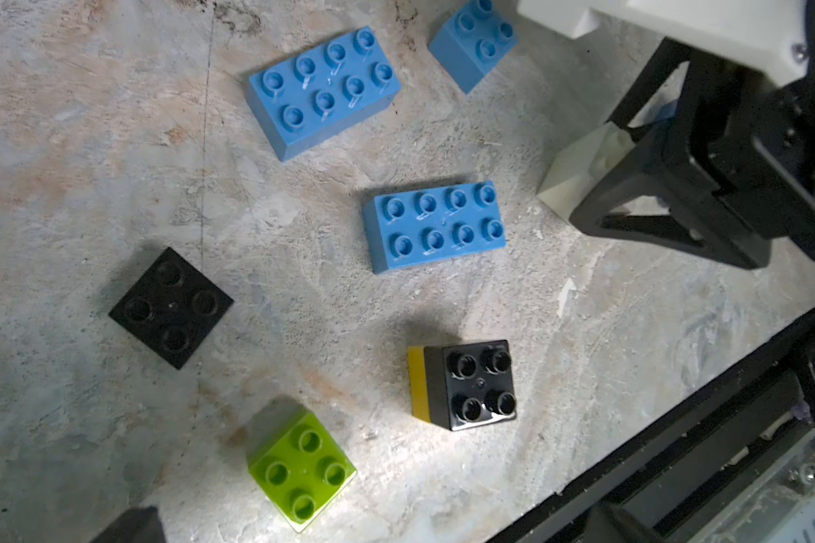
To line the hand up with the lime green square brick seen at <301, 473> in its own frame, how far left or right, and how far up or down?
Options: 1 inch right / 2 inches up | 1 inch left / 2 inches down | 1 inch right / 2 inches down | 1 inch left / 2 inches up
1 inch left / 2 inches down
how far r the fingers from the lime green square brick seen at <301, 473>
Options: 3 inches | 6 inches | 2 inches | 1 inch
3 inches
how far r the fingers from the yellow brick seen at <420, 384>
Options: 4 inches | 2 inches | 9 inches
4 inches
